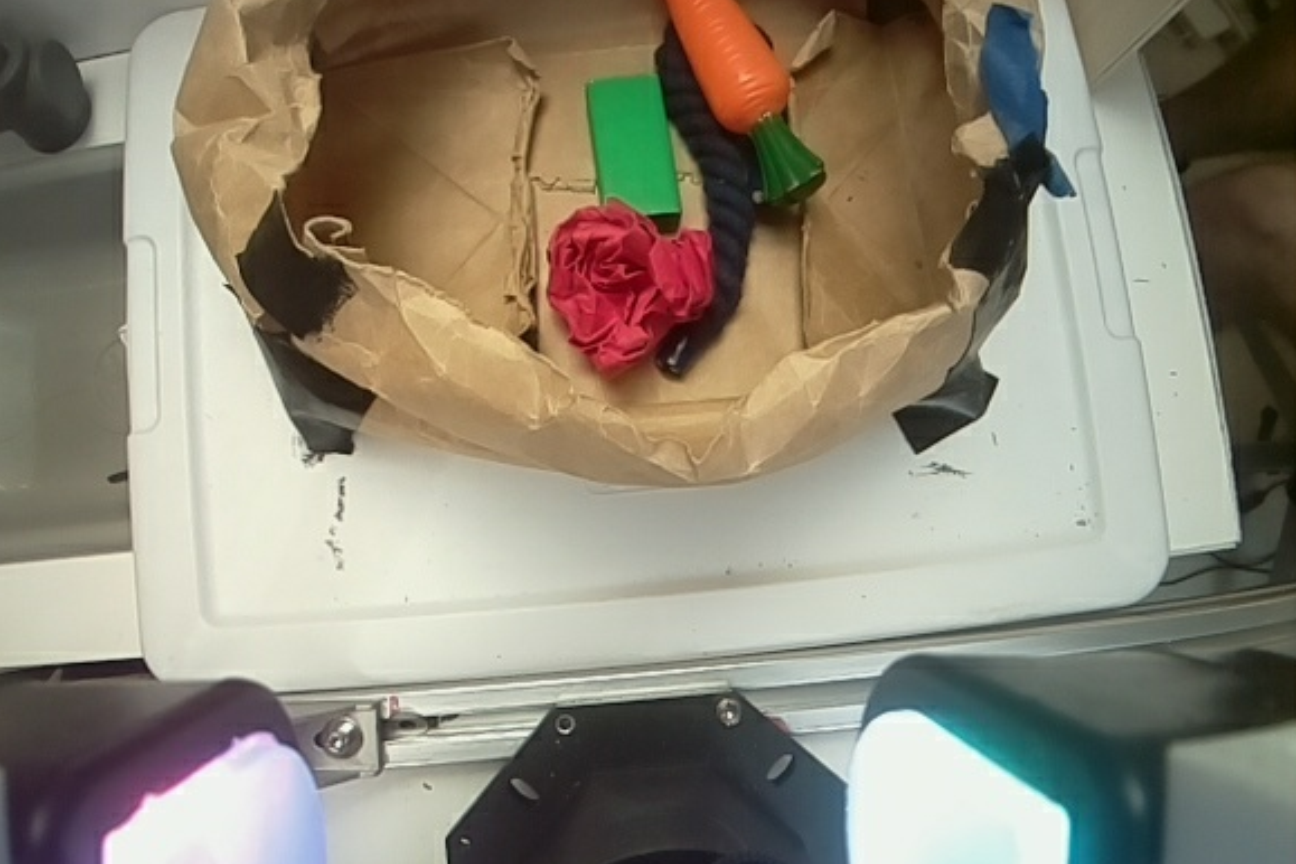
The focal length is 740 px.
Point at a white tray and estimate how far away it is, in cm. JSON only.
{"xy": [621, 569], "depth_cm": 28.3}
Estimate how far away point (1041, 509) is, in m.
0.28
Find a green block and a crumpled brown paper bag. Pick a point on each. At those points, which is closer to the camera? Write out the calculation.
Green block: at (634, 144), depth ≈ 28.3 cm
Crumpled brown paper bag: at (415, 354), depth ≈ 17.2 cm
Comparison: 17.2 < 28.3
Answer: crumpled brown paper bag
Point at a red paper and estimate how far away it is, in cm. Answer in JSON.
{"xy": [630, 287], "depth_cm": 25.7}
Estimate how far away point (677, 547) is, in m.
0.28
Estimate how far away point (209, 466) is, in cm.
29.6
